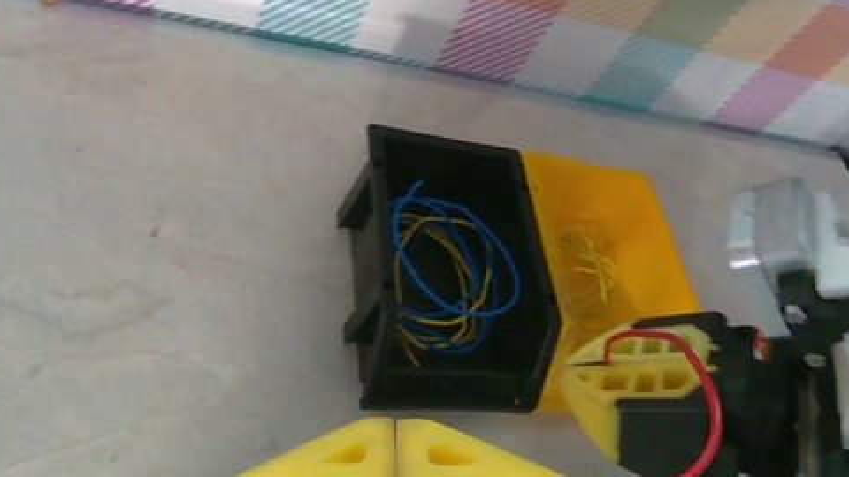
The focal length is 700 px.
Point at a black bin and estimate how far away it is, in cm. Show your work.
Pixel: (501, 375)
Opposite edges: (449, 140), (449, 407)
Apparent span = 407 - 140 = 267 px
Actual span ≈ 18.0 cm
Distance from the camera = focal length × actual span / apparent span = 700 × 18.0 / 267 = 47.2 cm
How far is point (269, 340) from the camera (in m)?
0.445
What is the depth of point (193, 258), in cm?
45.8
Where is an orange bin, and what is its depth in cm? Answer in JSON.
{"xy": [616, 265], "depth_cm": 56.6}
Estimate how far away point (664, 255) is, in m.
0.525
